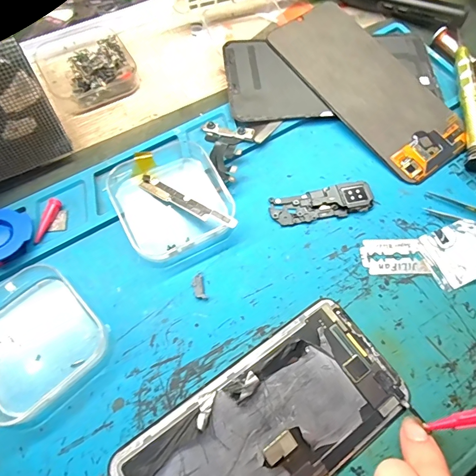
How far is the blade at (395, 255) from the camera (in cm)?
21.8
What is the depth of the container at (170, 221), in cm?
21.9
